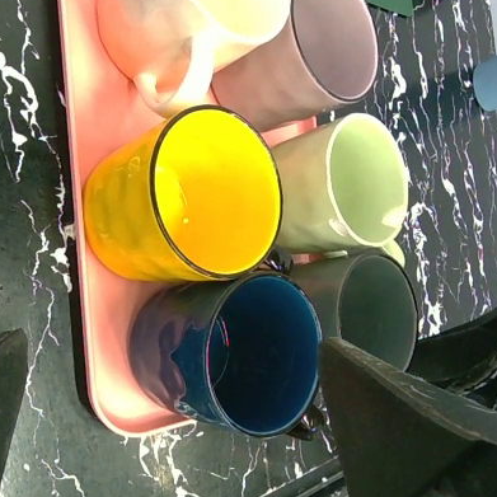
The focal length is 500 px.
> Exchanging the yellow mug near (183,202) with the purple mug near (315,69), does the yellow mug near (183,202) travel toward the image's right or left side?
right
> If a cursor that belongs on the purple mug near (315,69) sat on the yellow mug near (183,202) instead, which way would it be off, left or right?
left
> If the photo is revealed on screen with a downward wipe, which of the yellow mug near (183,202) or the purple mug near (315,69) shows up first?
the purple mug
